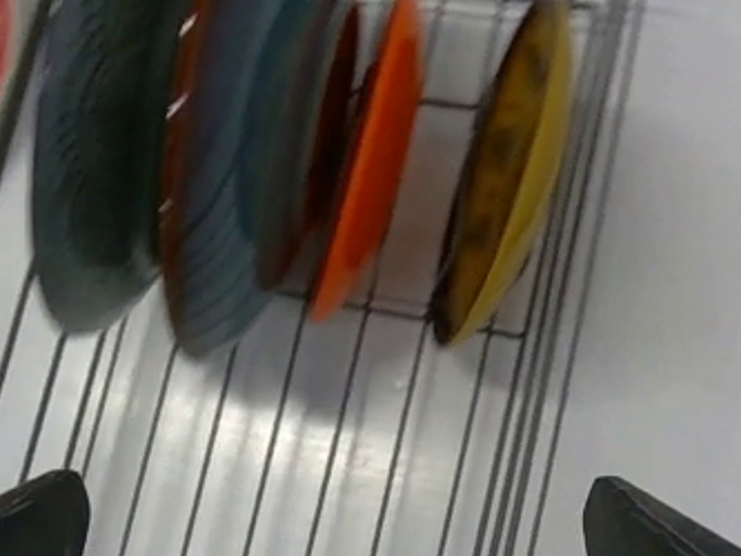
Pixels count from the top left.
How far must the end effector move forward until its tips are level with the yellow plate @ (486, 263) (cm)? 17.5 centimeters
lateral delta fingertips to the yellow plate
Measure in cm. 5.2 centimeters right
